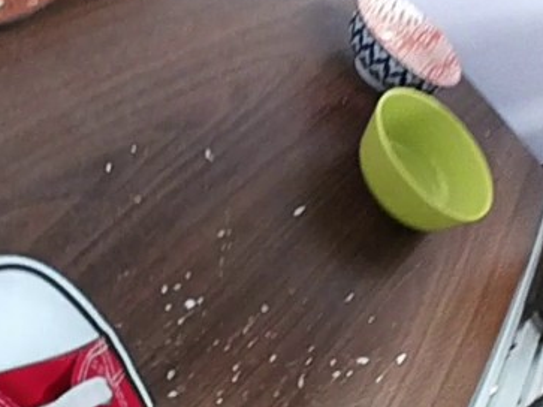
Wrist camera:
Check whether the distance from the camera to the point at (323,96) exceeds 100 centimeters.
Answer:
Nope
Estimate how far from the lens the point at (30,153) is. (in cm) Just the number.
Answer:
25.8
Assess if the point at (278,404) is at a larger distance from the camera than the point at (150,17).
Answer:
Nope
Straight-line distance, the point at (247,2) to the point at (323,96)? (in cm) Just the number.
Answer:
11.6
Please verify whether the lens is less than 80 centimeters from the point at (247,2).
Answer:
Yep
What's the depth of the point at (124,190) in this frame? (in cm) Just the number.
Answer:
27.5
What's the distance to the point at (71,319) from the camera position? (in cm) Just the number.
Answer:
18.7
What is the distance between the point at (150,17) and the point at (71,319), measured point to point? (in cm) Just the number.
Answer:
25.8
